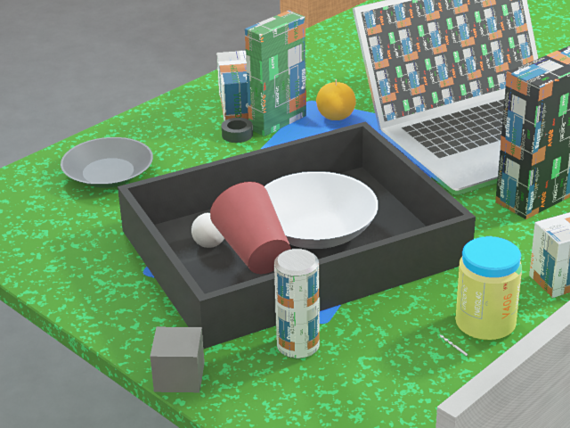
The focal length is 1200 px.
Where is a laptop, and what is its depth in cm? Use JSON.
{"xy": [444, 80], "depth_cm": 198.9}
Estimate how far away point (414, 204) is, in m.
1.739
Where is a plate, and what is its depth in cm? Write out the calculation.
Position in the image: (107, 161)
Opposite edges: (61, 162), (150, 162)
Span in the image = 150 - 61 = 89 px
Physical span ≈ 13.9 cm
Depth = focal length × physical span / span in the image = 1200 × 13.9 / 89 = 187.4 cm
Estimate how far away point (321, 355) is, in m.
1.495
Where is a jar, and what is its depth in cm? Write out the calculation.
Position in the image: (488, 288)
Opposite edges: (483, 339), (493, 237)
Span in the image = √((493 - 483)² + (339 - 237)²) = 102 px
Physical span ≈ 12.7 cm
Depth = focal length × physical span / span in the image = 1200 × 12.7 / 102 = 149.4 cm
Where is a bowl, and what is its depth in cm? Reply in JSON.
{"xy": [321, 208], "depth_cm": 175.7}
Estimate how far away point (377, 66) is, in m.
1.938
